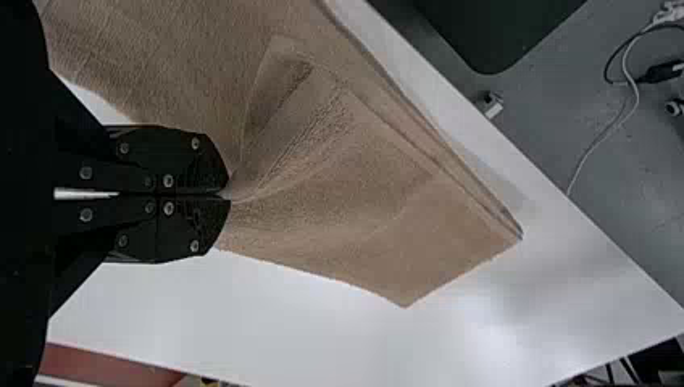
Estimate the real-world distance between pixel 125,349 and pixel 433,287. Use m.
0.453

Camera-wise, pixel 605,357 or pixel 460,252, which is closer?
pixel 460,252

What distance separates pixel 95,323 from the camera (m)?
0.464

Say the depth of pixel 429,221. Use m.
0.357

Any idea how far pixel 605,357 is from pixel 429,221 (m)?
0.591

pixel 125,349 or pixel 573,152 nearer to camera
pixel 125,349

